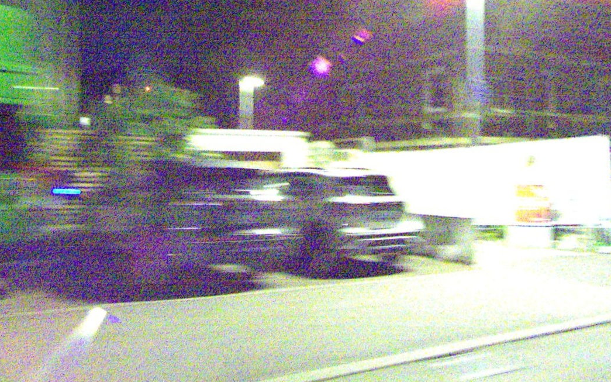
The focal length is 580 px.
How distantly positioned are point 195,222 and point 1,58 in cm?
283

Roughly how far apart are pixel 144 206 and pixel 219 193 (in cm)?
115

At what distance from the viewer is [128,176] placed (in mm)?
8492

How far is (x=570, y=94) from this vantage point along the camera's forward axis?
20681mm

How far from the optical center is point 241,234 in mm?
7216

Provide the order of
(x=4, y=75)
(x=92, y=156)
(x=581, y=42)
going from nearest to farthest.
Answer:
(x=4, y=75)
(x=92, y=156)
(x=581, y=42)

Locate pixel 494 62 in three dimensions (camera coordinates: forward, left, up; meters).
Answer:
(19.80, -6.11, 4.06)

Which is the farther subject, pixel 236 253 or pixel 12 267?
pixel 236 253

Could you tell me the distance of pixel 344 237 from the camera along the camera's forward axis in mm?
8626

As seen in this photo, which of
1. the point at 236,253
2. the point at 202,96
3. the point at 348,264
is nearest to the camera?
the point at 236,253

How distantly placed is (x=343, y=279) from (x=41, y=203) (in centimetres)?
427

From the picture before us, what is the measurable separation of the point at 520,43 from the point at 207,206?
15097mm

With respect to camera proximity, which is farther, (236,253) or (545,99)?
(545,99)

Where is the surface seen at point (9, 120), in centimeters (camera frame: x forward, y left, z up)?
(560, 306, 70)

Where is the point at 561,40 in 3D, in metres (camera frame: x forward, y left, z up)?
(22.12, -9.17, 5.28)

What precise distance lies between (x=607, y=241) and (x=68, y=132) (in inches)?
438

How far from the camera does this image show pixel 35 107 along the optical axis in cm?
571

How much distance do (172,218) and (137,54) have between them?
6623 mm

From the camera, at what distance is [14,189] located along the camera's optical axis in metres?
5.64

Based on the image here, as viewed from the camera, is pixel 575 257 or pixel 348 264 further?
pixel 575 257

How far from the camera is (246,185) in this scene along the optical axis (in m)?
7.48

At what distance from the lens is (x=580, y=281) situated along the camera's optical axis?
30.2 ft

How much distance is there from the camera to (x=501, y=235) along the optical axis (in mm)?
13654
